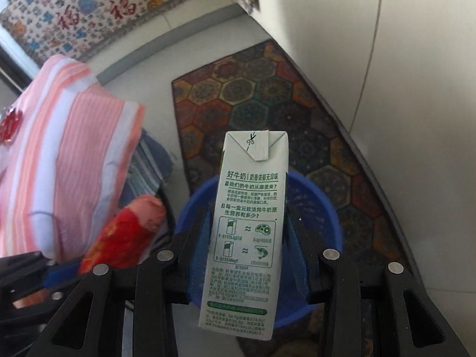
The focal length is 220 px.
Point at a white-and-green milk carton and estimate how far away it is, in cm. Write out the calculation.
Position in the image: (248, 235)
Opposite edges: (211, 228), (282, 237)
Size in pixels = sqrt((282 - 211)^2 + (237 - 228)^2) = 72 px
Real size: about 3.8 cm
Distance from the camera = focal length * real size / size in pixels = 220 * 3.8 / 72 = 11.6 cm
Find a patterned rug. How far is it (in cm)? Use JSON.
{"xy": [269, 104], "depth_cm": 70.9}
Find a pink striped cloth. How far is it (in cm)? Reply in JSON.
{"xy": [69, 152], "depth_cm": 21.2}
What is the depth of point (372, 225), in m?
0.48
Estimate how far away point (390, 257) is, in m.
0.43
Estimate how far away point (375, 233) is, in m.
0.47
